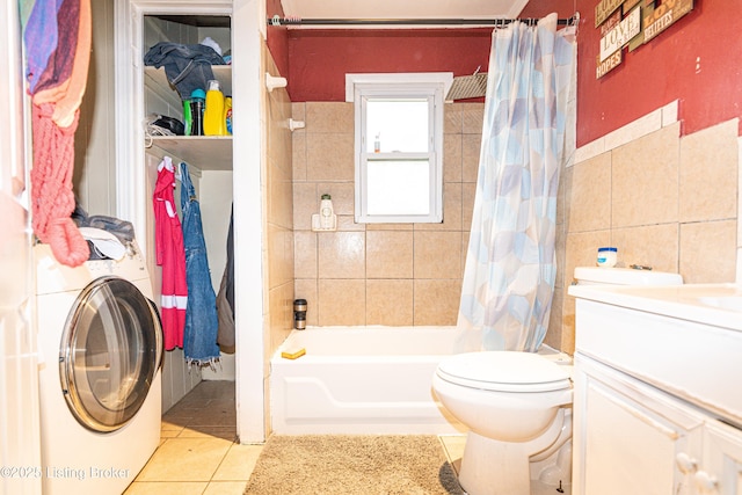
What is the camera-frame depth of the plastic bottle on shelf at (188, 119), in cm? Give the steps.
Opposite edges: (187, 99), (188, 135)
True size across the view ≈ 19.1 cm
Apparent size = √((188 − 187)² + (135 − 99)²) = 36 px
Focal length ≈ 380 px
Distance = focal length × true size / apparent size = 380 × 19.1 / 36 = 201.6 cm
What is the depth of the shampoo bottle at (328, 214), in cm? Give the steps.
Opposite edges: (327, 193), (327, 230)
True size across the view ≈ 24.1 cm
Apparent size = 230 − 193 = 37 px
Distance = focal length × true size / apparent size = 380 × 24.1 / 37 = 247.5 cm
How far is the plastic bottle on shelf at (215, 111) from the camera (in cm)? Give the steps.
Opposite edges: (212, 79), (215, 136)
True size across the view ≈ 28.6 cm
Apparent size = √((215 − 212)² + (136 − 79)²) = 57 px
Distance = focal length × true size / apparent size = 380 × 28.6 / 57 = 190.7 cm
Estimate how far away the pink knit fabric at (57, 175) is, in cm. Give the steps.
Opposite edges: (51, 105), (62, 264)
True size across the view ≈ 37.9 cm
Apparent size = √((62 − 51)² + (264 − 105)²) = 159 px
Distance = focal length × true size / apparent size = 380 × 37.9 / 159 = 90.6 cm
